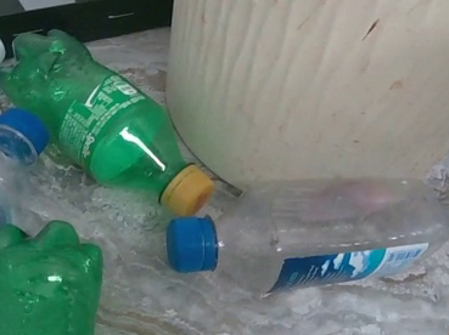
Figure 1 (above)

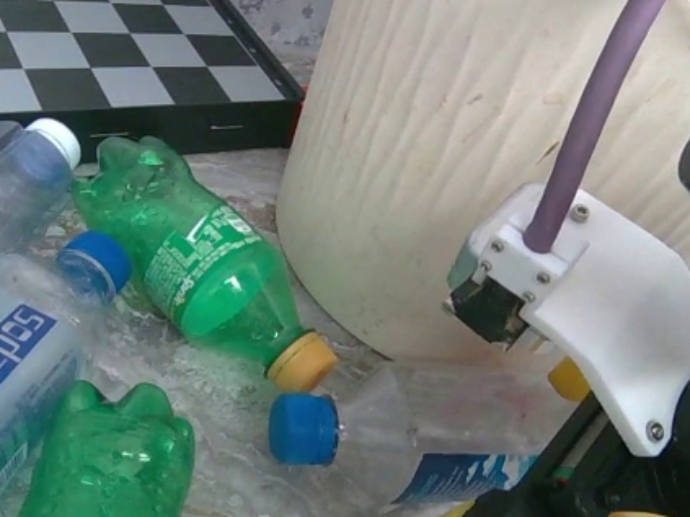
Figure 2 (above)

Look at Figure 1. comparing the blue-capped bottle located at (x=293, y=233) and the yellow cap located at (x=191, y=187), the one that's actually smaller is the yellow cap.
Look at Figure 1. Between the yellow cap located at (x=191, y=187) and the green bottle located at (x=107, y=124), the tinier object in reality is the yellow cap.
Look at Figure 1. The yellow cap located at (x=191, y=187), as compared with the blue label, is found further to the left in the image.
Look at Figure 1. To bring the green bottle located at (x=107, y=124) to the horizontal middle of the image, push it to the right.
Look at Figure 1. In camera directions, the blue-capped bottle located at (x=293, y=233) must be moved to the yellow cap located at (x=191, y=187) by 2.1 inches left, 0.9 inches up and 0.9 inches forward.
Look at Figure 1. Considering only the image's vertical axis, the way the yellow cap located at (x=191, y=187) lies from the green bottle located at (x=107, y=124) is down.
